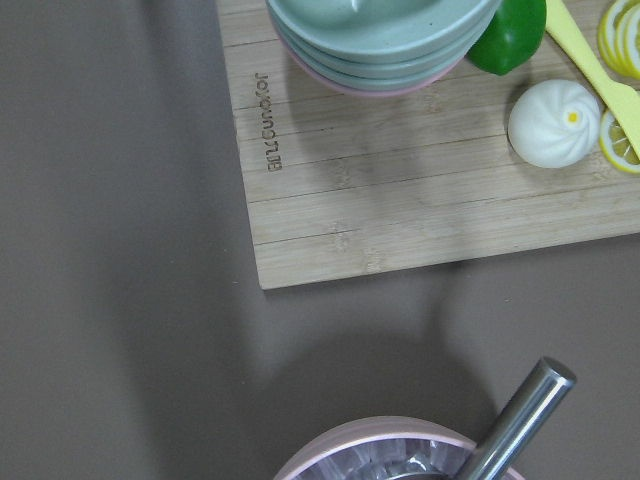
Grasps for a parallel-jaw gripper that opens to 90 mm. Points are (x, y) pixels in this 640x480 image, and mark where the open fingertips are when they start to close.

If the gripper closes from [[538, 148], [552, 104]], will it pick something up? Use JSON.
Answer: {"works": false, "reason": "too_narrow"}

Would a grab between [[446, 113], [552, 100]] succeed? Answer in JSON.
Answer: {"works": false, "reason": "finger_hits_object"}

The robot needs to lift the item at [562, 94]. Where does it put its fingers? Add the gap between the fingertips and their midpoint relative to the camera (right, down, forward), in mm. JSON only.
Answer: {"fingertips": [[525, 74], [567, 181]], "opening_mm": 82, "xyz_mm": [159, -78, 327]}

